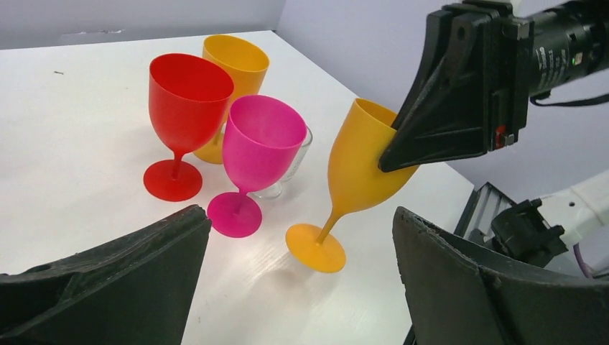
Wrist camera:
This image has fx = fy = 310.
Would a gripper moving from the yellow goblet at [362, 186] to the red goblet at [191, 89] need to go rightward in the frame?
=> No
Which word wrongly describes where the red goblet at [191, 89] is relative to the yellow goblet at [362, 186], right or left?
=> Right
